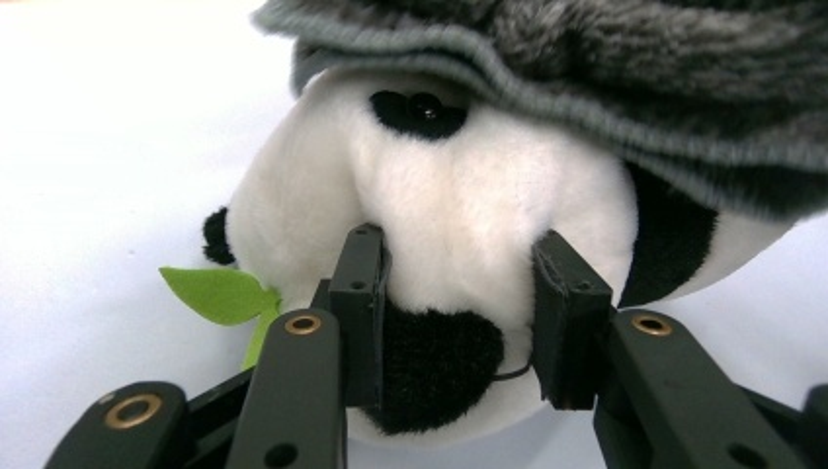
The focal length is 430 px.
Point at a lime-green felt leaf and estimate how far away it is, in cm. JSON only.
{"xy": [225, 296], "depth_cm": 12.0}
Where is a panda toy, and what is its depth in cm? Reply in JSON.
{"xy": [395, 153], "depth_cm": 8.5}
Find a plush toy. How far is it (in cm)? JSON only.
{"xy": [495, 122], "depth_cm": 8.6}
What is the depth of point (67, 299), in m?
0.15
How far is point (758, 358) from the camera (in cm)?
24.0
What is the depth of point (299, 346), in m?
0.06
